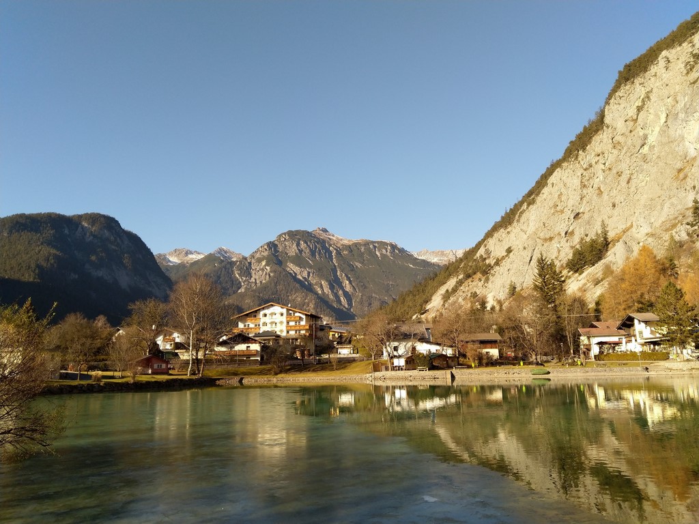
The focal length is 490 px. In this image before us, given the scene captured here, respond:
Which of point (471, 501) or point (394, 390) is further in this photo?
point (394, 390)

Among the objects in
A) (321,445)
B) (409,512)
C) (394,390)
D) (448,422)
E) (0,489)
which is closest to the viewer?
(409,512)

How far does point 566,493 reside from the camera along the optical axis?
53.2ft

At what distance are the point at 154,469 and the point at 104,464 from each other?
288 centimetres

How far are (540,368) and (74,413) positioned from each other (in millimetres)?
57820

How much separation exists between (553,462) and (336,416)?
67.0 feet

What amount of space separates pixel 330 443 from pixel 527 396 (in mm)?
27103

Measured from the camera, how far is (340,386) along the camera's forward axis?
70000 mm

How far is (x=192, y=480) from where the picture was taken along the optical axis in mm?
18891

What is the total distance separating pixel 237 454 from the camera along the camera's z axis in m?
23.7

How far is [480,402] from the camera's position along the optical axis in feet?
144

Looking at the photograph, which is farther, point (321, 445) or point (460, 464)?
point (321, 445)

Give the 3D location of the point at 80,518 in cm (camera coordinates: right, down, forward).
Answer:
(-820, 782, 1481)

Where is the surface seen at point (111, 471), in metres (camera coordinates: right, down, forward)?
(-10.15, 8.93, 20.77)

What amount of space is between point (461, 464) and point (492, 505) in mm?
5532

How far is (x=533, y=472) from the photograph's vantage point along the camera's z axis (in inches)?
751

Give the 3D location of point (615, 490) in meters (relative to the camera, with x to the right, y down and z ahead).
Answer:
(8.91, 7.65, 16.31)

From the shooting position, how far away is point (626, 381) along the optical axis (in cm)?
5834

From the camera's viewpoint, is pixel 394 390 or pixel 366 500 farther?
pixel 394 390

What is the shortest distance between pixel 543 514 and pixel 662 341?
249 feet

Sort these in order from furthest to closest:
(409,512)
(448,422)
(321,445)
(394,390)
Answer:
(394,390), (448,422), (321,445), (409,512)

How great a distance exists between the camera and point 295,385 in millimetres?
73062

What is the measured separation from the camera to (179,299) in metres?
79.9
